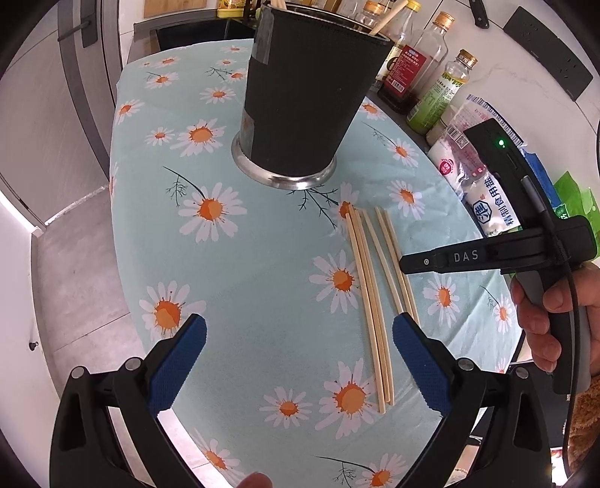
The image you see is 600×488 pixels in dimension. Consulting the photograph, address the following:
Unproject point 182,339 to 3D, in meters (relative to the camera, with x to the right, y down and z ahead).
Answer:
(-0.050, 0.037, 0.082)

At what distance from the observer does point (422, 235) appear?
9.94 inches

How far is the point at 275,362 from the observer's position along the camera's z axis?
15.9 centimetres

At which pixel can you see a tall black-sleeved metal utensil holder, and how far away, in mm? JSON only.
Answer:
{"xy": [308, 98], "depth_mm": 140}

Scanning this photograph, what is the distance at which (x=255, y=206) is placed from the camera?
20.7 cm

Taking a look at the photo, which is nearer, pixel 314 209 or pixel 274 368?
pixel 274 368

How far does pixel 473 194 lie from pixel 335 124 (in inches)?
11.19

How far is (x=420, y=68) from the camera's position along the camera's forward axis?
0.920 feet

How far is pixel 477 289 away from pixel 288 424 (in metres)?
0.286

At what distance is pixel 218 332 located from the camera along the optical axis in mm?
157

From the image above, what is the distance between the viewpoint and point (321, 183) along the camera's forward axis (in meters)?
0.239

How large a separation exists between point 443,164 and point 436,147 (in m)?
0.031

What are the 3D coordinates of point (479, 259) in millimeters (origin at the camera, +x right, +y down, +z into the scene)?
(104, 5, 107)

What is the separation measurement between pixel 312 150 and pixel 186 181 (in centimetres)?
12.4

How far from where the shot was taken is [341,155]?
268 millimetres

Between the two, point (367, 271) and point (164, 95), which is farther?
point (164, 95)

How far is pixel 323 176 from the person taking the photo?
0.238m

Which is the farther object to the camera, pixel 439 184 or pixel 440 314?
pixel 439 184
